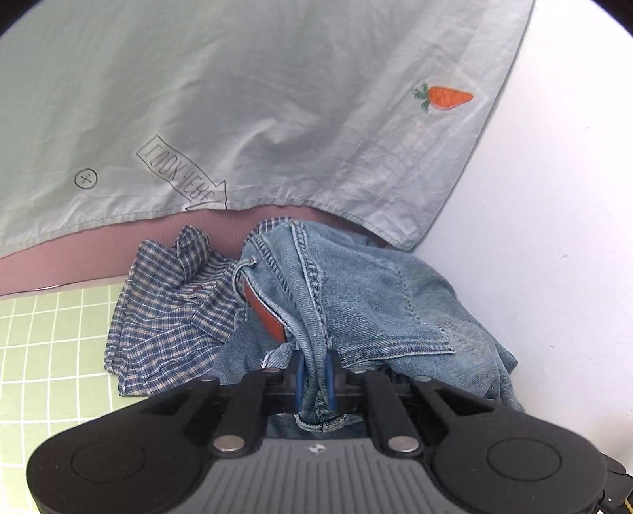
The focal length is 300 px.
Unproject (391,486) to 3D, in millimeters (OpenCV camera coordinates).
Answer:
(14, 38, 45)

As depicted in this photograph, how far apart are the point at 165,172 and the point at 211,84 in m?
0.110

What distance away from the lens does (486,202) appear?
11.09 inches

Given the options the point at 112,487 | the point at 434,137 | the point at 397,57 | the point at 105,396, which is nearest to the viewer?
the point at 112,487

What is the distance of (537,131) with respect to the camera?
0.204m

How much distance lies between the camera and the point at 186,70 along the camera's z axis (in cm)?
20.1

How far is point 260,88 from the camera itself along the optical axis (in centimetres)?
24.7

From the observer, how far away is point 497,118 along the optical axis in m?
0.243

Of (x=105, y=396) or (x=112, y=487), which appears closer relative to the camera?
(x=112, y=487)

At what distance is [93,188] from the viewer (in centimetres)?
24.5

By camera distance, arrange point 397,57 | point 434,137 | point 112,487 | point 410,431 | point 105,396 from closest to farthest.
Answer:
point 112,487 → point 410,431 → point 105,396 → point 397,57 → point 434,137

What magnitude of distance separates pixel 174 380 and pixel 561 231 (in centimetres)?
39.5

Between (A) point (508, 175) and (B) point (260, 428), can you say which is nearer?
(B) point (260, 428)

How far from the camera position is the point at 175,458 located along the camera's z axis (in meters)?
0.049

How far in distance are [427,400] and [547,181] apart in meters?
0.273

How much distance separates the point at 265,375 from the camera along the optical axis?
0.320 ft

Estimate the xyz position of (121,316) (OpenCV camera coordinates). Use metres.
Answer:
(-0.207, 0.034, 0.262)

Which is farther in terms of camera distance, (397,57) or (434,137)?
(434,137)

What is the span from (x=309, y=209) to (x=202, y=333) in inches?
8.35

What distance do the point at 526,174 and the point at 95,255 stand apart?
1.622 feet

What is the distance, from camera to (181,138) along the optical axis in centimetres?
25.8

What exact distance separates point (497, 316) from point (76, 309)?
0.484 meters

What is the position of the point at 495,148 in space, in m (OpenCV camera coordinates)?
(0.197, -0.151, 0.256)
